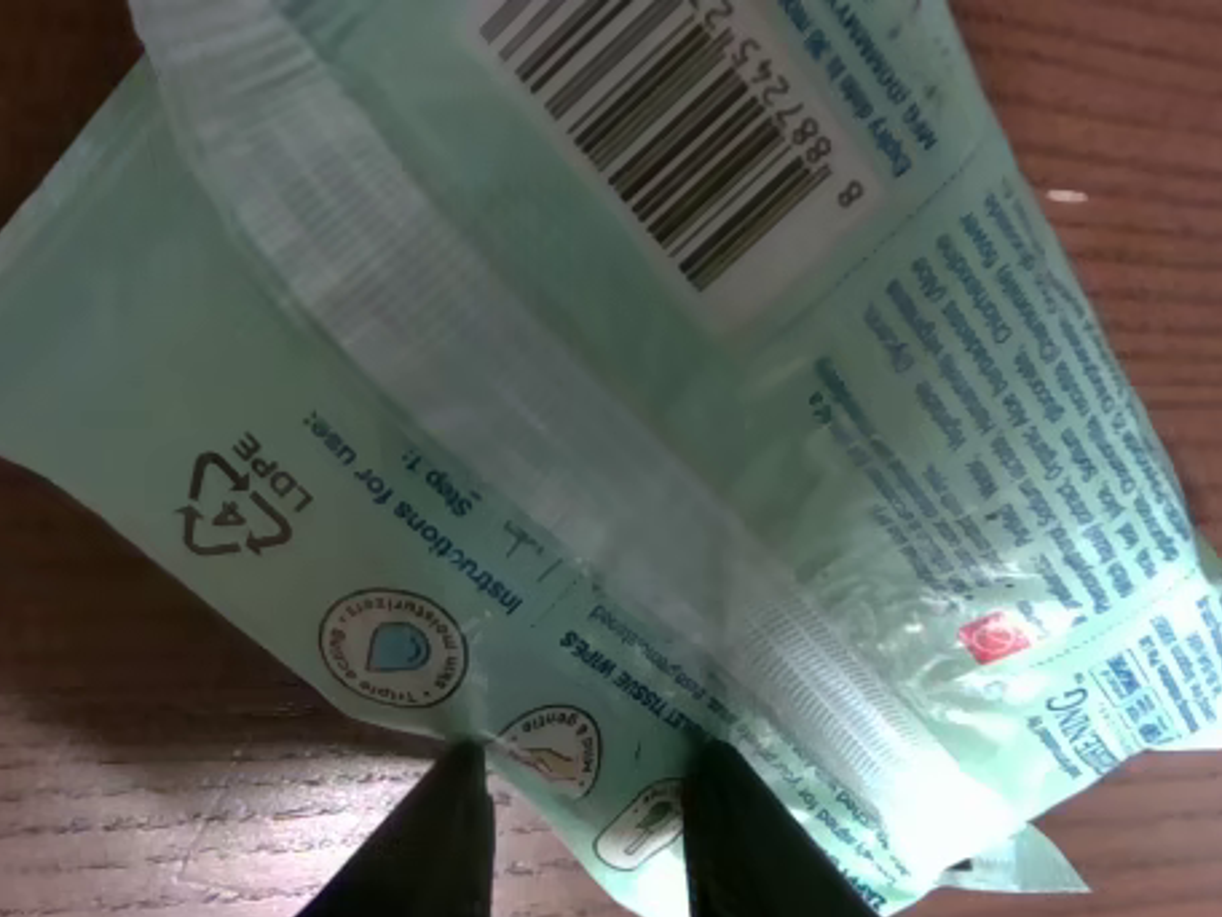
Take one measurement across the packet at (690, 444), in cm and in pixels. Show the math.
Physical size ≈ 8.8 cm
Opposite edges: (489, 738), (961, 50)
Size in pixels = √((961 - 489)² + (738 - 50)²) = 834 px
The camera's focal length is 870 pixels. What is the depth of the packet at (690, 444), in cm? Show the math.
Distance = focal length × physical size / size in pixels = 870 × 8.8 / 834 = 9.2 cm
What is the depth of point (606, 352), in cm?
8.9
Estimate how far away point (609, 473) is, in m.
0.092
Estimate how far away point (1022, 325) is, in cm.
10.0
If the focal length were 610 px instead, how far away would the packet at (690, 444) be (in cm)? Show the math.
Distance = focal length × physical size / size in pixels = 610 × 8.8 / 834 = 6.4 cm
